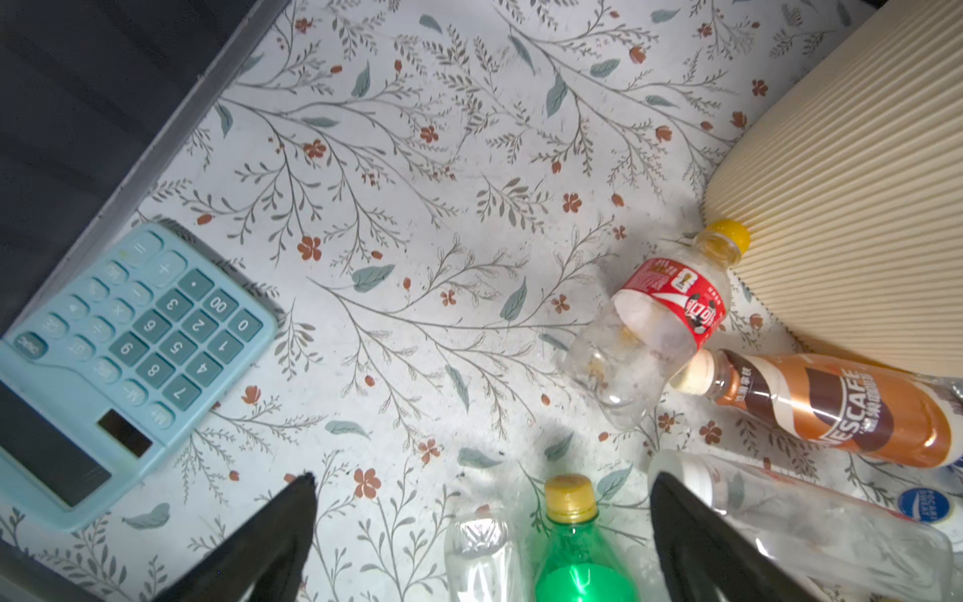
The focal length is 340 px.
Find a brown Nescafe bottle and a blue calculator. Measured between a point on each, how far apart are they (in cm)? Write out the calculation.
Brown Nescafe bottle: pixel (844, 412), depth: about 20.9 cm
Blue calculator: pixel (114, 354), depth: about 21.1 cm
Difference in the image plane: about 45.6 cm
Depth difference = 21.1 - 20.9 = 0.2 cm
Distance = sqrt(difference in the image plane^2 + depth difference^2) = sqrt(45.6^2 + 0.2^2) = 45.6 cm
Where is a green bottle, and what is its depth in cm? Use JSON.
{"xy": [573, 547], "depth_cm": 20.0}
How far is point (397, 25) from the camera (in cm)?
29.0
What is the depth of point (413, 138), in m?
0.28
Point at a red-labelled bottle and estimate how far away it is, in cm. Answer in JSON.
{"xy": [667, 312], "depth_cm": 20.5}
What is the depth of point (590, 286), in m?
0.27
